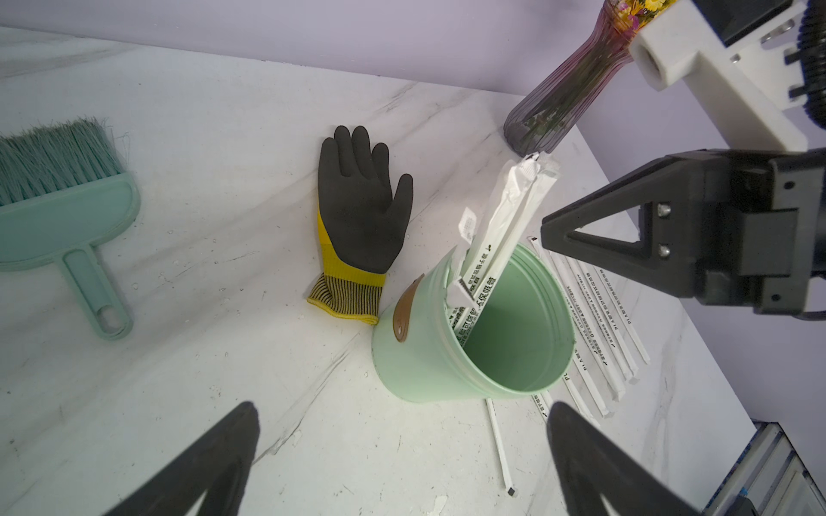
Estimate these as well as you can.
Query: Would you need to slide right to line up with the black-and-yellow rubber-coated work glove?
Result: no
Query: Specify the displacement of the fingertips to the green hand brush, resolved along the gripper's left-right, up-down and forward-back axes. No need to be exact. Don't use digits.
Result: left by twenty-nine centimetres / up by one centimetre / forward by eighteen centimetres
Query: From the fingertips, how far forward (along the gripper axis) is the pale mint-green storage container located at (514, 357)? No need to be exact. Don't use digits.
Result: eleven centimetres
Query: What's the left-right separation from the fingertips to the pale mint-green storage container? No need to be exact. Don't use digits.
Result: right by nine centimetres
